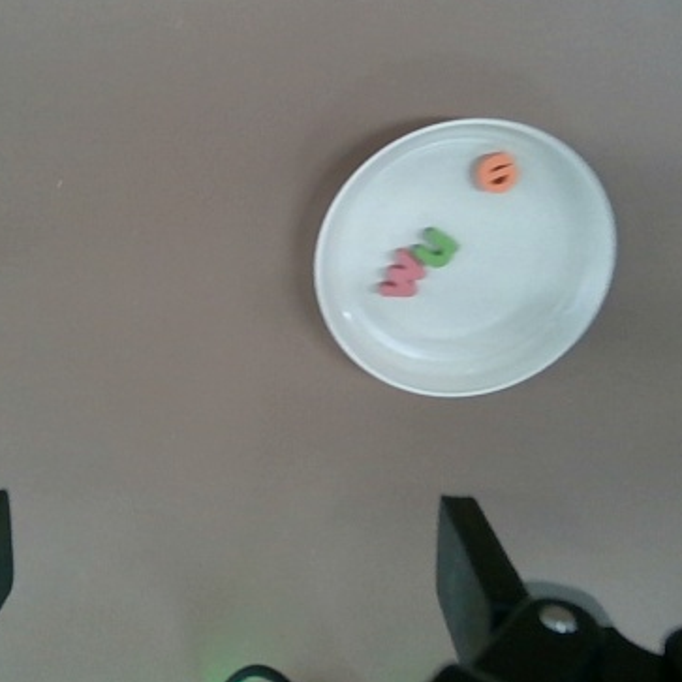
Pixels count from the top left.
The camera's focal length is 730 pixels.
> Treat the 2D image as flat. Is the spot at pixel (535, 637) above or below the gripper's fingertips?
below
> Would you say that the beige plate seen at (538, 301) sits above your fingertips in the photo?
yes
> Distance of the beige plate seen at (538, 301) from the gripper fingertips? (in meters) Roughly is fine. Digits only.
0.40
